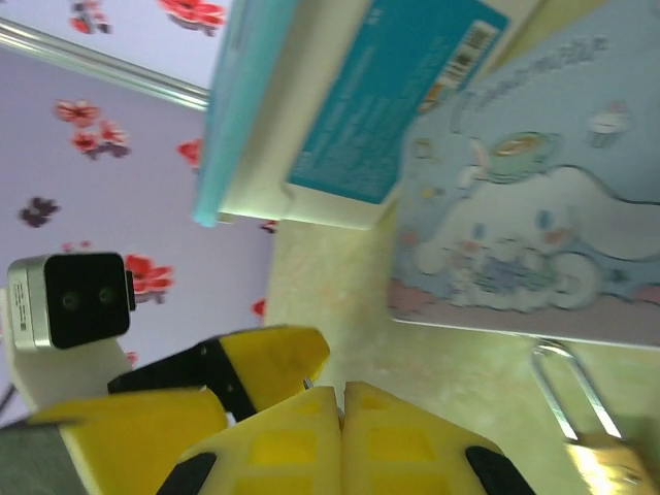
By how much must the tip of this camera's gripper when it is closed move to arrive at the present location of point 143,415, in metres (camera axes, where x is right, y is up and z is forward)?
(-0.056, -0.011, 0.020)

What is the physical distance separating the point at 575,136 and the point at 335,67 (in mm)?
179

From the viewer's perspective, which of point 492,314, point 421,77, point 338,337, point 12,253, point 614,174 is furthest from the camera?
point 12,253

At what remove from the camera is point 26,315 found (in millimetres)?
165

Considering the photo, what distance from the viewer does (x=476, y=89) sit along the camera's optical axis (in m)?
0.211

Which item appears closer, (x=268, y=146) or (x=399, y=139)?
(x=268, y=146)

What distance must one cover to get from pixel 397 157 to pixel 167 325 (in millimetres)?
555

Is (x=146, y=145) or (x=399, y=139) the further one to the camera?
(x=146, y=145)

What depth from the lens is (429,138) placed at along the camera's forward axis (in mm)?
242

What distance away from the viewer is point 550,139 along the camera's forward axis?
0.538 feet

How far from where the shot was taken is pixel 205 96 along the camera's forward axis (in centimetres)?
83.5

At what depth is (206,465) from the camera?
0.198 ft

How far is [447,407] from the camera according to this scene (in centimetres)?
28.7

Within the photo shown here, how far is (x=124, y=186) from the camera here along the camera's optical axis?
2.446ft

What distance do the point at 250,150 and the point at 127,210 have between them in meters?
0.528

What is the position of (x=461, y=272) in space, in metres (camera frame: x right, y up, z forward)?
(0.063, -0.012, 0.196)

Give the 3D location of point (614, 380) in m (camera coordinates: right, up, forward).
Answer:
(0.137, -0.064, 0.193)

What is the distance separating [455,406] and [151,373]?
0.201 metres

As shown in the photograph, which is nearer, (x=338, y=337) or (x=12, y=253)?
(x=338, y=337)

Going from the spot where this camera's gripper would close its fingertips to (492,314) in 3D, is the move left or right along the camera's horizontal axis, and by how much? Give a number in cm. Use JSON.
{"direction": "right", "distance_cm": 6.8}

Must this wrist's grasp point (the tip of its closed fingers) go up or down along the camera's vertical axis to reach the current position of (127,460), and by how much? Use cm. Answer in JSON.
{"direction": "down", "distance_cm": 2.1}

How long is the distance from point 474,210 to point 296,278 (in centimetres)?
44.5

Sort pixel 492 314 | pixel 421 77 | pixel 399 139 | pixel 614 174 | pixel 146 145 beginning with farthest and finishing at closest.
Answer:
pixel 146 145 > pixel 399 139 > pixel 421 77 > pixel 492 314 > pixel 614 174

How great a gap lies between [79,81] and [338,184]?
0.668m

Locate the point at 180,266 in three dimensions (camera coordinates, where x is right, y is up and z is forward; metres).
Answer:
(-0.287, -0.035, 0.757)

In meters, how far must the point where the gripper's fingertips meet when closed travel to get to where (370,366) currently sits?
0.305

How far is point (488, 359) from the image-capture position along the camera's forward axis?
0.864 feet
